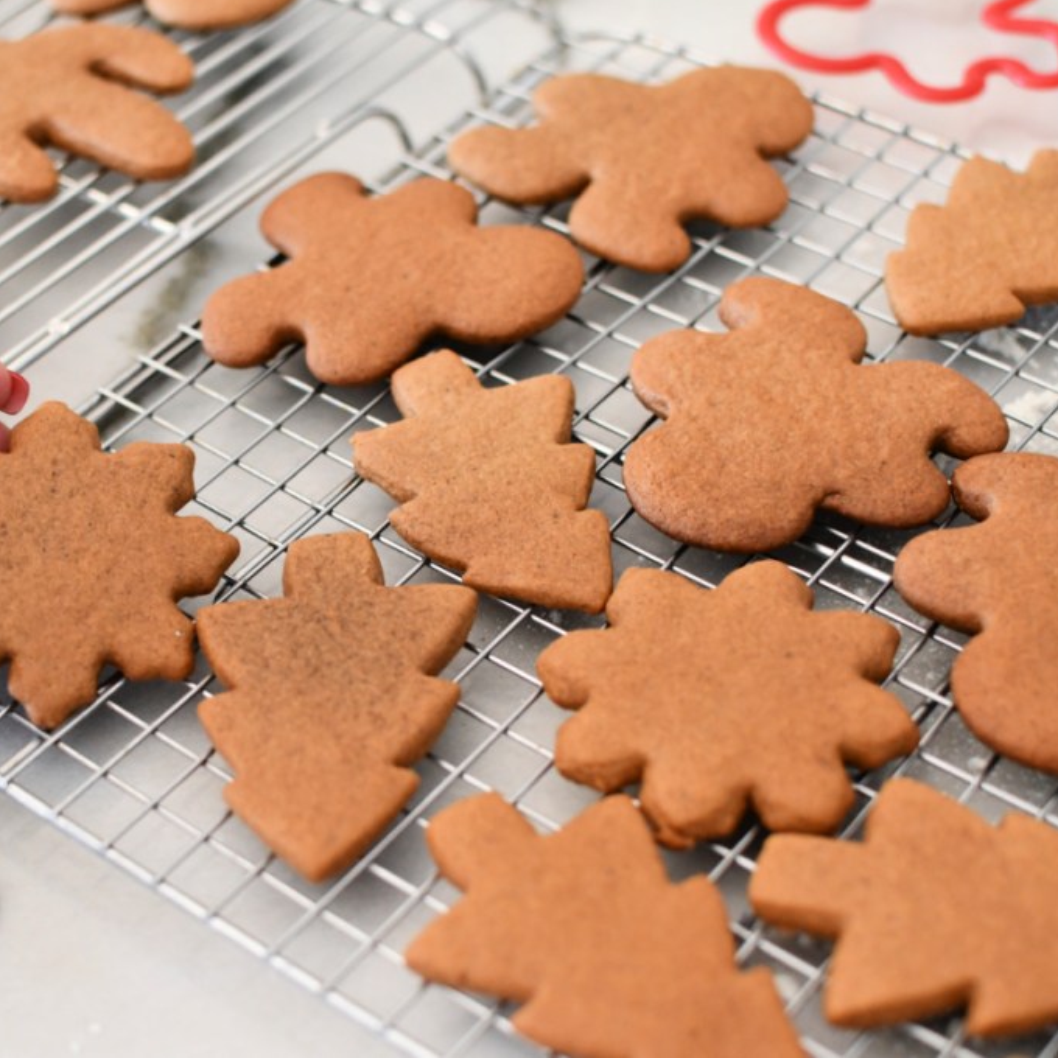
[request] Give the depth of the surface at [606, 876] relative to the camera. I need it in cm.
[reply] 46.2 centimeters
[request] Give the depth of the baked brown cookie at [794, 423] relative to the camera. I need it in cm.
[reply] 54.3 centimeters
[request] Give the depth of the surface at [472, 243] relative to the camera. I need it in cm.
[reply] 60.0 centimeters
[request] Give the depth of the surface at [374, 789] relative to the camera. I need it in cm.
[reply] 48.1 centimeters
[request] Give the depth of the surface at [1050, 335] relative to the camera. I need it in cm.
[reply] 57.9 centimeters
